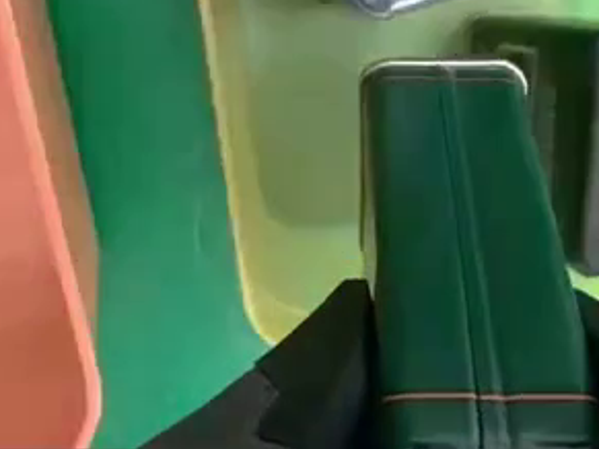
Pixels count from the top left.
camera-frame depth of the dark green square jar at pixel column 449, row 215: 93 mm
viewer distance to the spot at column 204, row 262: 227 mm
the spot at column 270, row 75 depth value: 206 mm
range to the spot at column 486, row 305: 83 mm
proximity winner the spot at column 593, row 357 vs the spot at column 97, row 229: the spot at column 593, row 357
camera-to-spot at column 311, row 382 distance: 72 mm
